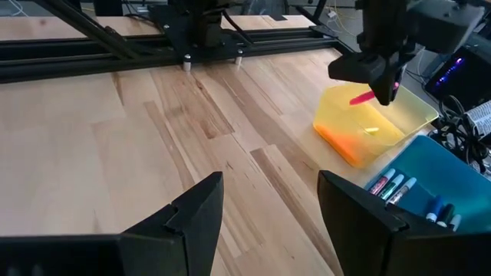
To bring the teal marker at x=391, y=187 and the gripper together by moving only the gripper, which way should it go in the camera view: right or left? Answer: right
Sliding a ruler held flat across the picture from its bottom edge upward, which of the teal marker at x=391, y=187 or the pink plastic marker at x=367, y=96 does the ruler reach first? Answer: the teal marker
If you swept your eyes up from the bottom edge of the picture, which of the pink plastic marker at x=367, y=96 or the teal marker at x=391, y=187 would you come to first? Answer: the teal marker
During a right-to-left gripper sweep in the camera's view, is the teal marker at x=391, y=187 reached before or after the gripper's present spot? Answer: before
